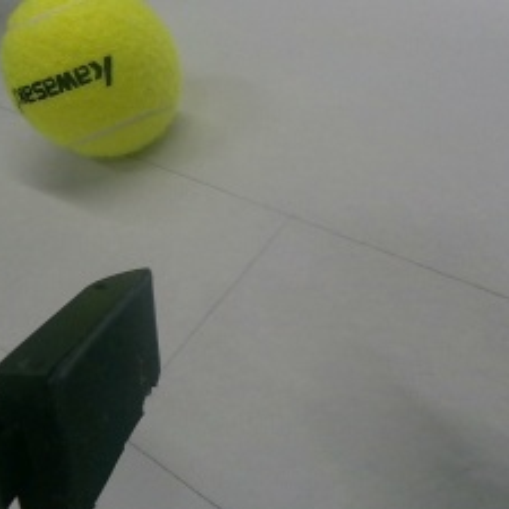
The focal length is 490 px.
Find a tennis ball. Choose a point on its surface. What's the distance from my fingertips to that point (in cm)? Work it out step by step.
Where the fingertips would meet: at (343, 299), depth ≈ 11.2 cm
Tennis ball: at (87, 50), depth ≈ 17.1 cm
Ahead = object depth - fingertip depth = 17.1 - 11.2 = 5.9 cm
Right of the fingertips ≈ -8.5 cm
Down from the fingertips ≈ -8.4 cm
Straight-line distance = sqrt(ahead^2 + right^2 + down^2) = sqrt(5.9^2 + (-8.5)^2 + (-8.4)^2) = 13.3 cm
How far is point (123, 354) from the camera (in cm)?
8.0
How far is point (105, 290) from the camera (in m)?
0.086
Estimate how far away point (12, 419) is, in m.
0.063
